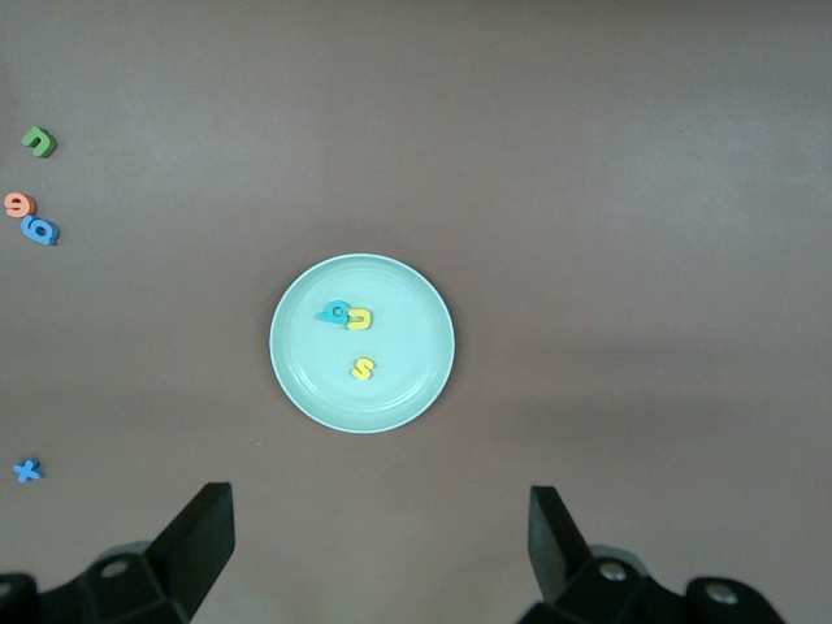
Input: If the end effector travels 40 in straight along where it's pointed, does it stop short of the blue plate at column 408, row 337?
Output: No.
